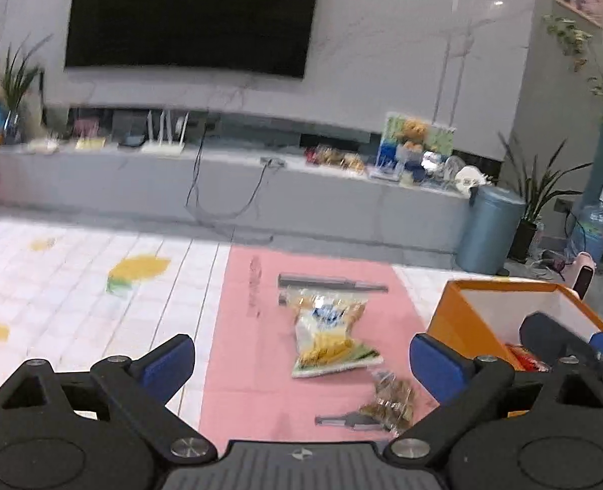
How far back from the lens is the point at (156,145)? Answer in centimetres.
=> 157.3 cm.
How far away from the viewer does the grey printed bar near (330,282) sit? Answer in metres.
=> 0.570 m.
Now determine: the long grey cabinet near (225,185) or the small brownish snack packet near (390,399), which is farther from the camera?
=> The long grey cabinet.
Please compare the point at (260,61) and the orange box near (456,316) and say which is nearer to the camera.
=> The orange box near (456,316).
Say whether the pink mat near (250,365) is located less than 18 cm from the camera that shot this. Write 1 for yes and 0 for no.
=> 0
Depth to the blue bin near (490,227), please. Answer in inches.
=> 58.4 in.
